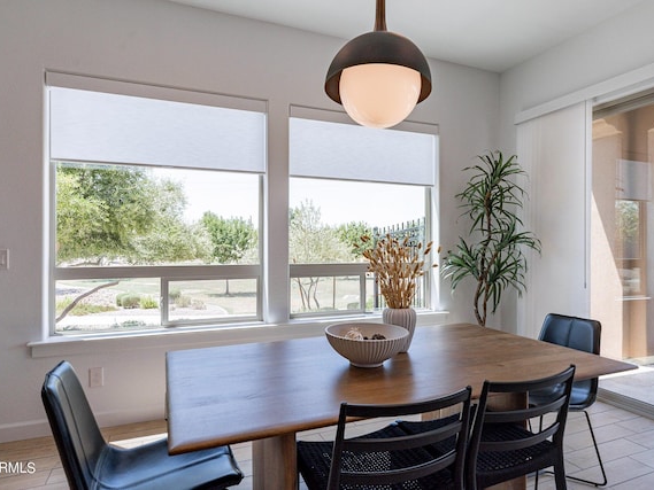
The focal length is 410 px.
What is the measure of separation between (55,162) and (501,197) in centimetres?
339

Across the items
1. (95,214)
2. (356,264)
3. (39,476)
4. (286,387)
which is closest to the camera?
(286,387)

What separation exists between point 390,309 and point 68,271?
217 cm

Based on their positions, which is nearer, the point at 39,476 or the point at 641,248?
the point at 39,476

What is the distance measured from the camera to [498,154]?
4002 mm

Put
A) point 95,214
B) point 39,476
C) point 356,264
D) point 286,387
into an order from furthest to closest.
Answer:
1. point 356,264
2. point 95,214
3. point 39,476
4. point 286,387

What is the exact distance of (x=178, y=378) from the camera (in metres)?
1.43

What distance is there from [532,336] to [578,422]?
95cm

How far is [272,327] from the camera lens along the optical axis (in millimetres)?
3029

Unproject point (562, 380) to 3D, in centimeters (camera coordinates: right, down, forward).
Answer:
(76, 44, 133)

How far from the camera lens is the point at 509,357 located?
176 centimetres

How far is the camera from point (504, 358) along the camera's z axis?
174cm

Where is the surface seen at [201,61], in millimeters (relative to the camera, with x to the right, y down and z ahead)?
(-898, -1317, 2898)

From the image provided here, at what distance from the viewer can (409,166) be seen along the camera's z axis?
363 centimetres

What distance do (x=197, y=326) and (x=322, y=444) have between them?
5.75 ft

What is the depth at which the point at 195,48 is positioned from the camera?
288 centimetres

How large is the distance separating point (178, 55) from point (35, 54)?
0.86 m

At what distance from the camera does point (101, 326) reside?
2.77 metres

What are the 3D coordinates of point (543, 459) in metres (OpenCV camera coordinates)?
(0.74, 0.74, 1.41)

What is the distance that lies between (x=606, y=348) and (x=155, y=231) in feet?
11.5

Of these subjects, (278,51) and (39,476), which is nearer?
(39,476)

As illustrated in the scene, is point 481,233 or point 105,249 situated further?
point 481,233

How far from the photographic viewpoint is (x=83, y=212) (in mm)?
2718
